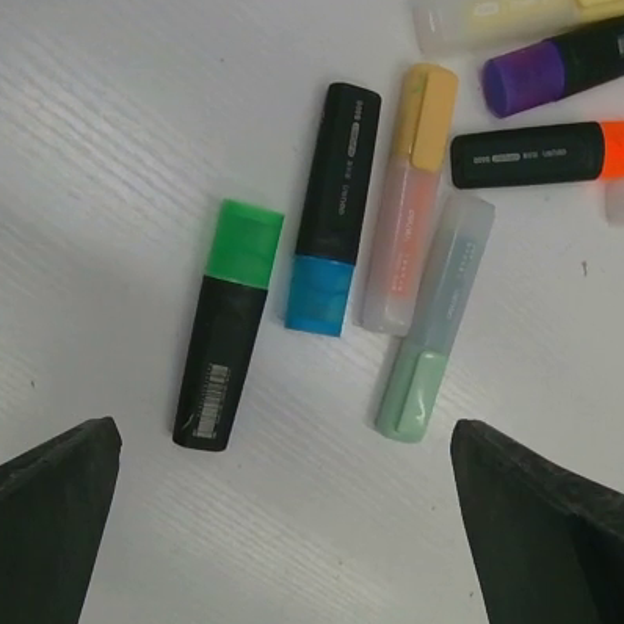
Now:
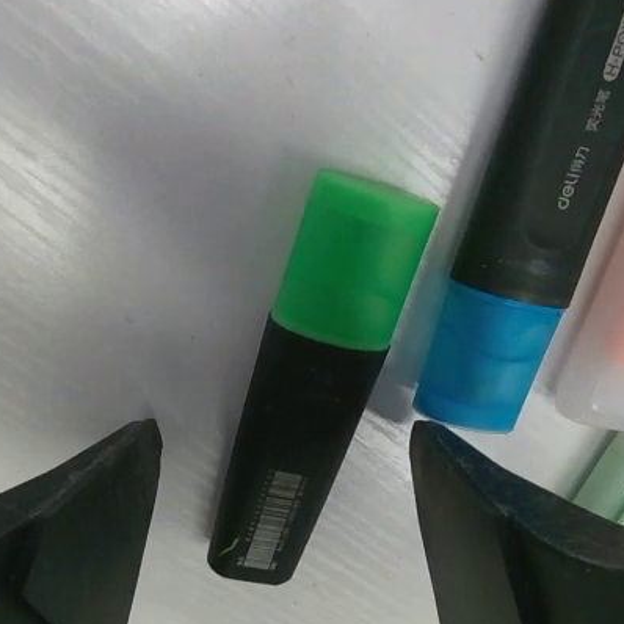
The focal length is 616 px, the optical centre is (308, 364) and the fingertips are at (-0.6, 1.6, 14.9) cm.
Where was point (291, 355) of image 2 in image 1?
[216, 291]
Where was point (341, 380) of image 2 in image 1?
[244, 303]
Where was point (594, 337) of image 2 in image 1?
[375, 284]
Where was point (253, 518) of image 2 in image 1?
[200, 399]
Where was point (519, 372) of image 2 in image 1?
[338, 300]
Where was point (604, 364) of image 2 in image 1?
[383, 297]
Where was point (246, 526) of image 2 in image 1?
[197, 405]
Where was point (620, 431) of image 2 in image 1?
[402, 337]
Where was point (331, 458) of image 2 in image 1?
[245, 352]
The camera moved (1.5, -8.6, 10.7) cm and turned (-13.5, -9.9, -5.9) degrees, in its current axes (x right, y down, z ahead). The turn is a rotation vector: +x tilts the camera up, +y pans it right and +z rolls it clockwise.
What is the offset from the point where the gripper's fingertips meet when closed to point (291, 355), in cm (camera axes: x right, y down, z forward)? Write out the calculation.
Match in image 1: (216, 291)
Lens distortion: small
With the camera's turn undone = (216, 291) rotated by (13.5, 9.9, 5.9) degrees = (337, 134)
Parallax in y = 134 − 355 = -221 px
Pixels from centre = 134 − 364 = -230 px
Depth = (focal length × move down − pixels from centre × move ahead) / parallax = (616 × (-8.6) − (-230) × 10.7) / (-221) = (-5297.6 − (-2461)) / (-221) = -2836.6 / (-221) = 12.8 cm
Right of the camera = (x − centre x) × depth / focal length = (291 − 308) × 12.8 / 616 = -0.4 cm
Down from the camera = (y − centre y) × depth / focal length = (355 − 364) × 12.8 / 616 = -0.2 cm
From the fingertips = (right, down, depth) − fingertips = (-0.4, -0.2, 12.8) − (-0.6, 1.6, 14.9) = (0.2, -1.8, -2.1) cm
Is that point where the fingertips would close? no
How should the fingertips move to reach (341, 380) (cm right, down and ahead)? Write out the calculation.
Match in image 1: (244, 303)
Lens distortion: small
With the camera's turn undone = (244, 303) rotated by (13.5, 9.9, 5.9) degrees = (365, 149)
Parallax in y = 149 − 380 = -231 px
Pixels from centre = 149 − 364 = -215 px
Depth = (focal length × move down − pixels from centre × move ahead) / parallax = (616 × (-8.6) − (-215) × 10.7) / (-231) = (-5297.6 − (-2300.5)) / (-231) = -2997.1 / (-231) = 13.0 cm
Right of the camera = (x − centre x) × depth / focal length = (341 − 308) × 13.0 / 616 = 0.7 cm
Down from the camera = (y − centre y) × depth / focal length = (380 − 364) × 13.0 / 616 = 0.3 cm
From the fingertips = (right, down, depth) − fingertips = (0.7, 0.3, 13.0) − (-0.6, 1.6, 14.9) = (1.3, -1.3, -1.9) cm
Is that point where the fingertips would close? no
